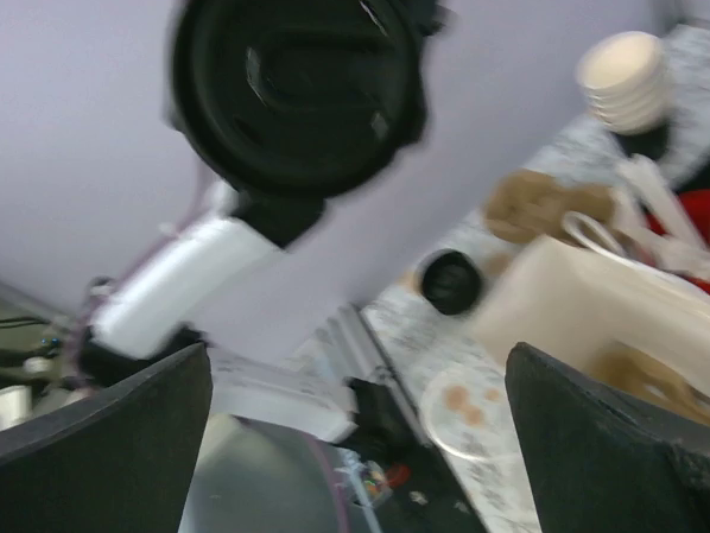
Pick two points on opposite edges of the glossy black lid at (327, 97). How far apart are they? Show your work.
Physical size ≈ 8.4 cm
Edge pixels: (173, 97), (422, 97)
Size in pixels = 422 - 173 = 249 px
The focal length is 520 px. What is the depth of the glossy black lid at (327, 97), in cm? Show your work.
Distance from the camera = focal length * physical size / size in pixels = 520 * 8.4 / 249 = 17.5 cm
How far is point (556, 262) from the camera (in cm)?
45.4
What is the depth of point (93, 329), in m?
0.439
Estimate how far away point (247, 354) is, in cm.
94.7
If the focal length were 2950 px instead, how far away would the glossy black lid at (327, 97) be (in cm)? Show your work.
Distance from the camera = focal length * physical size / size in pixels = 2950 * 8.4 / 249 = 99.5 cm
